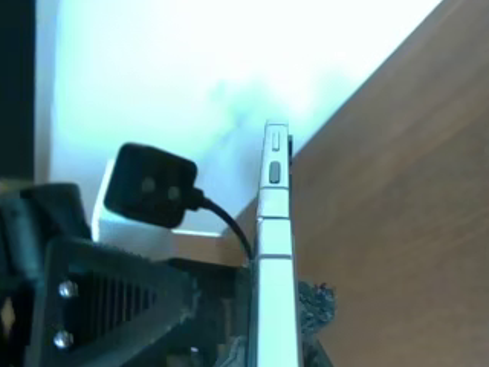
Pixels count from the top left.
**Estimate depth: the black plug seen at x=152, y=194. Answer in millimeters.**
approx. 288 mm

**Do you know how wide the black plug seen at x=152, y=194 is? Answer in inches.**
approx. 2.2 in

